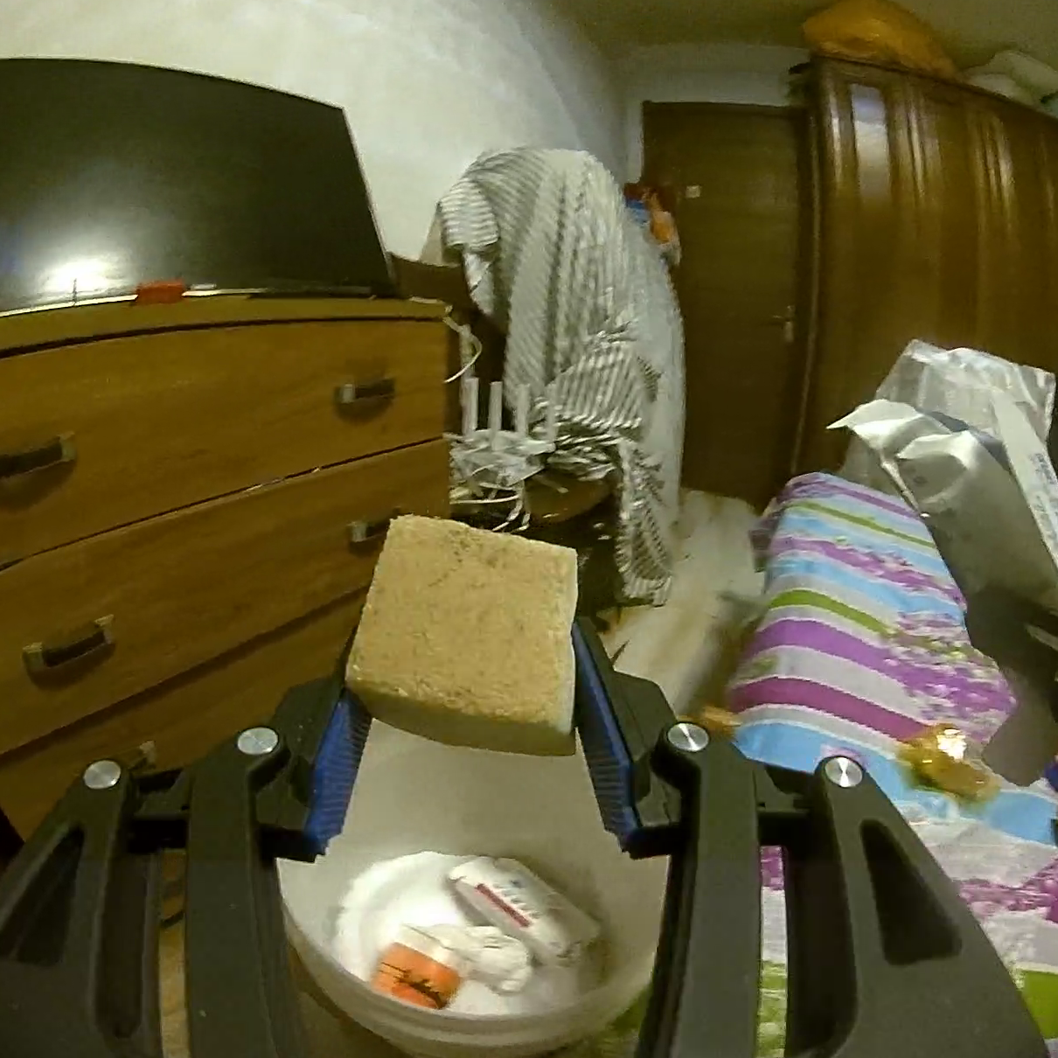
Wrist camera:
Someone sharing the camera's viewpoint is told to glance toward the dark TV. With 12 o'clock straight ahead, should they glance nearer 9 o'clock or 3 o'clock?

9 o'clock

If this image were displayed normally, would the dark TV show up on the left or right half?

left

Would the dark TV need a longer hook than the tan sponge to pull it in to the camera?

yes

